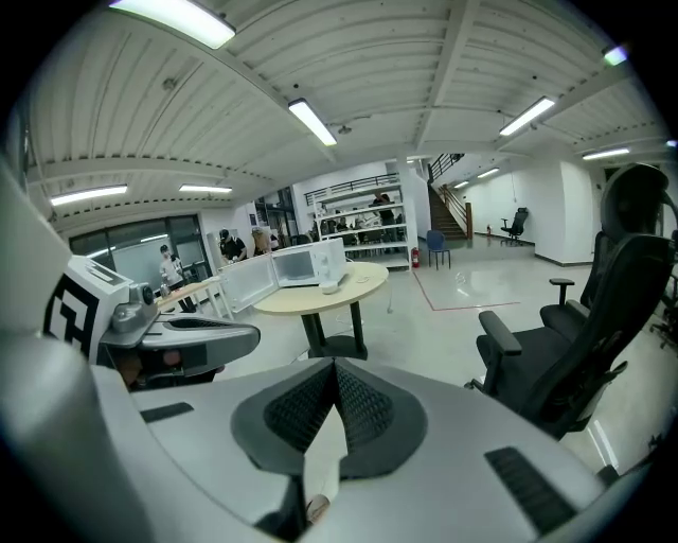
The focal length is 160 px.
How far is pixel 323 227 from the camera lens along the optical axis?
12.437ft

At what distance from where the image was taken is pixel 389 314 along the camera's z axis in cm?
186.1

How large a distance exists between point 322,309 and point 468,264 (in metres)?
3.681

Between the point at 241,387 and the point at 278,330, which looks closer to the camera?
the point at 241,387

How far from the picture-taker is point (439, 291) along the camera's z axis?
7.017ft

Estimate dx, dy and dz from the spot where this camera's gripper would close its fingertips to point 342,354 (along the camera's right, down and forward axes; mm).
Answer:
(73, 626, 1249)

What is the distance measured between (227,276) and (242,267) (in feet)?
0.341

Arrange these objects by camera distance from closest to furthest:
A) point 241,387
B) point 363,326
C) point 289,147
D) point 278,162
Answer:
point 241,387 < point 363,326 < point 289,147 < point 278,162

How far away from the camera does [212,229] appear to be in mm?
3957

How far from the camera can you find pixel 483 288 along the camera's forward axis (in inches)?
73.67

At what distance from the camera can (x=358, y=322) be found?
1.265 meters

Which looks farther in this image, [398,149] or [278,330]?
[398,149]

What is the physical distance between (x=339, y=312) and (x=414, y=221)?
8.707 ft

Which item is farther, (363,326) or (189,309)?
(189,309)

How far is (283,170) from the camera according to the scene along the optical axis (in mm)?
3552

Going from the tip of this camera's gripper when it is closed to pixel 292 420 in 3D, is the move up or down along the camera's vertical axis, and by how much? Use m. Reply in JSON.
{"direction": "down", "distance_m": 0.019}

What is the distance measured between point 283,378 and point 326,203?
4.126 meters

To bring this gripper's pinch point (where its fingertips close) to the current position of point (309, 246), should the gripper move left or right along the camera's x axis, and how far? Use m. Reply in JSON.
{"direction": "left", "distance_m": 0.139}

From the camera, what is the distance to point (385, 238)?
386.7 centimetres

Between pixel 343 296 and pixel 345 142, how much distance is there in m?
3.490

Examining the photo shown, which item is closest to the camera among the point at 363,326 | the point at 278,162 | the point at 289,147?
the point at 363,326

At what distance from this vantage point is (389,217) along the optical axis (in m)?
3.484

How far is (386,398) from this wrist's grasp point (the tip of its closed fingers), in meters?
0.055

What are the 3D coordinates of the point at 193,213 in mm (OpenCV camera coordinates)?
(-4075, -1862, 3549)

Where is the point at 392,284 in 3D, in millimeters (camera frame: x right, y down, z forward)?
(986, 109, 2689)

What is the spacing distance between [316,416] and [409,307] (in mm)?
2084

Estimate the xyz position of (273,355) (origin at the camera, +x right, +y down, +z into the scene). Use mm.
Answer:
(-641, 806, 1530)
